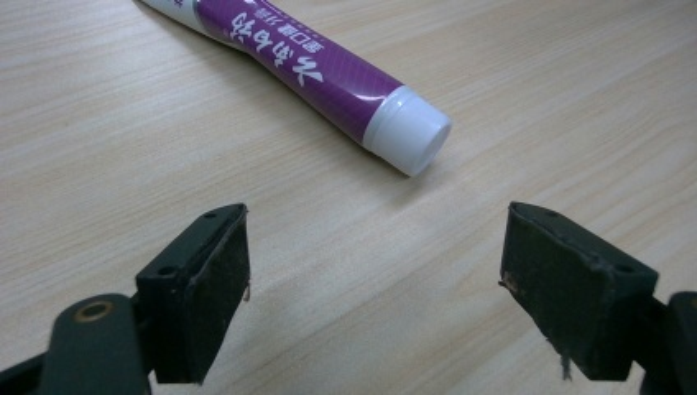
Looking at this photo, would you say the surface at 489,255 is nearer to the camera than the surface at 71,33? Yes or no? -> yes
From the camera, how far is the surface at 613,232? In centimeters, please. Just the number. -> 14.4
How far is it from the surface at 110,274 over to the surface at 489,255? In centimeters, please. Just the number. -> 13.5
Going by depth from the camera, is the surface at 406,180 the nearer one relative to the surface at 110,274? Yes or no? -> no
How far away does the surface at 278,369 sit from the point where this was shot? In centimeters, please. Just the number. -> 11.0
Measure the surface at 449,364 to the surface at 71,33, straight line. In centimeters, please. Just the number. -> 23.2
What is the distance between the camera and the surface at 449,364? In centimeters, please. Just the number. -> 11.5
Between the surface at 278,369 and the surface at 406,180, how far is it? In centimeters, please. Just the number. -> 8.6
